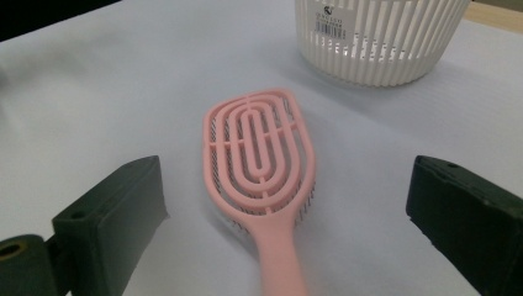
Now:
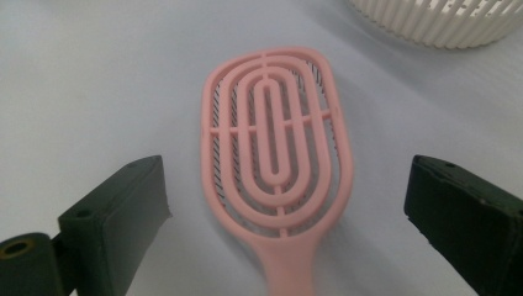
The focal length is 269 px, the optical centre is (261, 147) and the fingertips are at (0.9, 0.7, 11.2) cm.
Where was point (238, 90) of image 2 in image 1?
[229, 118]
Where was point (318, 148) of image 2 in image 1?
[290, 148]
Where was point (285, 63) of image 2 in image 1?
[263, 99]
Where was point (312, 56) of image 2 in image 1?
[283, 92]
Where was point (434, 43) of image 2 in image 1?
[373, 84]
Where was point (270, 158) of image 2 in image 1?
[255, 158]
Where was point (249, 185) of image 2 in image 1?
[240, 179]
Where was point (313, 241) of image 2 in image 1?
[292, 213]
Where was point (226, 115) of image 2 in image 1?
[221, 134]
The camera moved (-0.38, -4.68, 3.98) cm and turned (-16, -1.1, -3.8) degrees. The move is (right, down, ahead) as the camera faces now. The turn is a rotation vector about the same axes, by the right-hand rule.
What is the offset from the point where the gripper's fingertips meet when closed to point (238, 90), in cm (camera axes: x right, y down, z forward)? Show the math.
In image 1: (229, 118)
Lens distortion: small
With the camera's turn undone = (229, 118) rotated by (16, 1.1, 3.8) degrees = (237, 36)
Disparity in y = 36 - 90 = -54 px
Pixels from centre = 36 - 147 = -111 px
Depth = (focal length × move down - pixels from centre × move ahead) / disparity = (269 × (-4.68) - (-111) × 3.98) / (-54) = (-1258.92 - (-441.78)) / (-54) = -817.14 / (-54) = 15.1 cm
Right of the camera = (x - centre x) × depth / focal length = (238 - 261) × 15.1 / 269 = -1.3 cm
Down from the camera = (y - centre y) × depth / focal length = (90 - 147) × 15.1 / 269 = -3.2 cm
From the fingertips = (right, down, depth) - fingertips = (-1.3, -3.2, 15.1) - (0.9, 0.7, 11.2) = (-2.2, -3.9, 3.9) cm
Between the fingers? no
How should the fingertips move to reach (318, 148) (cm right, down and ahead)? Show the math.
In image 1: (290, 148)
Lens distortion: small
With the camera's turn undone = (290, 148) rotated by (16, 1.1, 3.8) degrees = (299, 73)
Disparity in y = 73 - 148 = -75 px
Pixels from centre = 73 - 147 = -74 px
Depth = (focal length × move down - pixels from centre × move ahead) / disparity = (269 × (-4.68) - (-74) × 3.98) / (-75) = (-1258.92 - (-294.52)) / (-75) = -964.4 / (-75) = 12.9 cm
Right of the camera = (x - centre x) × depth / focal length = (318 - 261) × 12.9 / 269 = 2.7 cm
Down from the camera = (y - centre y) × depth / focal length = (148 - 147) × 12.9 / 269 = 0.0 cm
From the fingertips = (right, down, depth) - fingertips = (2.7, 0.0, 12.9) - (0.9, 0.7, 11.2) = (1.8, -0.7, 1.7) cm
Between the fingers? no
